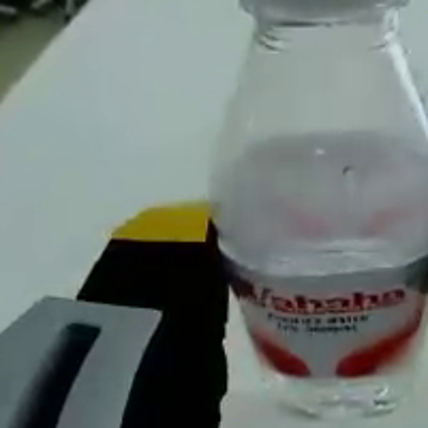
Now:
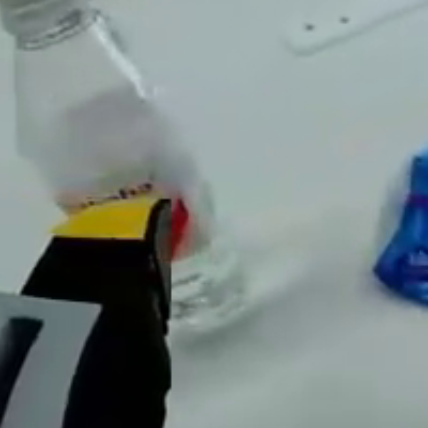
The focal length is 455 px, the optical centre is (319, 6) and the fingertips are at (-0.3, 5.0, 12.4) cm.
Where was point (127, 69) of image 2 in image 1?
[422, 117]
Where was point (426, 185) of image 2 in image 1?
out of view
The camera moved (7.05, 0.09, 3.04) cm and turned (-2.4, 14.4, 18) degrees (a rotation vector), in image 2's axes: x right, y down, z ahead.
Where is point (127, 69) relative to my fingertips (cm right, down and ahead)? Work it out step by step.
Same point in image 1: (422, 117)
Lens distortion: too large to triangulate
Depth by eye ≈ 13.5 cm
Right of the camera ≈ -6.1 cm
Down from the camera ≈ 2.0 cm
Offset = (right, down, depth) - fingertips = (-6.1, 2.0, 13.5) - (-0.3, 5.0, 12.4) = (-5.8, -3.0, 1.1) cm
Between the fingers? no
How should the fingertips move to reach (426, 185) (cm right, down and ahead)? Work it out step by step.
Same point in image 1: out of view, so can't triangulate
Depth by eye ≈ 19.4 cm
Right of the camera ≈ 5.0 cm
Down from the camera ≈ 8.2 cm
Offset = (right, down, depth) - fingertips = (5.0, 8.2, 19.4) - (-0.3, 5.0, 12.4) = (5.3, 3.2, 7.0) cm
Between the fingers? no
